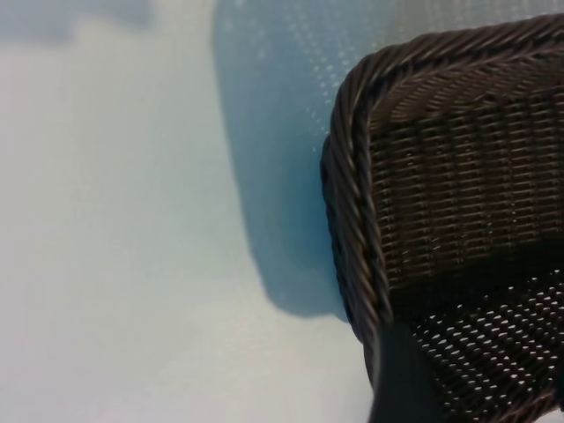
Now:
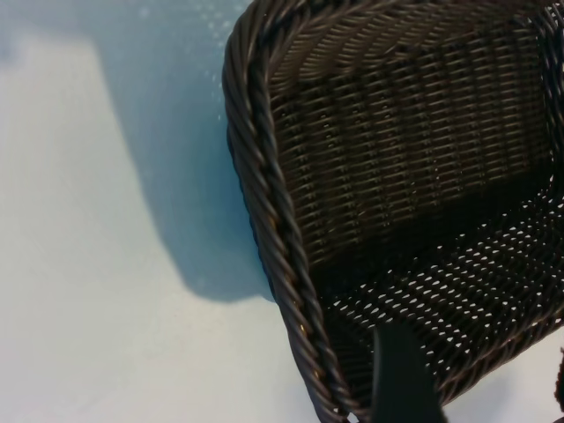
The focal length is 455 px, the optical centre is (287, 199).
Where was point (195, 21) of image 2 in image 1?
[303, 64]
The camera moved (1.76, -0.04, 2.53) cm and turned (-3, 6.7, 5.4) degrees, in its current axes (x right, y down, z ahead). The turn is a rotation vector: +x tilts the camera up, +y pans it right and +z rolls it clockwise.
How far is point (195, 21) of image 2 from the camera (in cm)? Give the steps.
In image 1: (303, 64)
Lens distortion: small
Without the rotation = (303, 64) rotated by (3, -6.7, -5.4) degrees = (235, 39)
Shift in x = 235 - 195 = 40 px
Pixels from centre = 235 - 287 = -52 px
Depth = (focal length · move right - pixels from centre · move ahead) / shift = (455 · 1.76 - (-52) · 2.53) / 40 = (800.8 - (-131.56)) / 40 = 932.36 / 40 = 23.3 cm
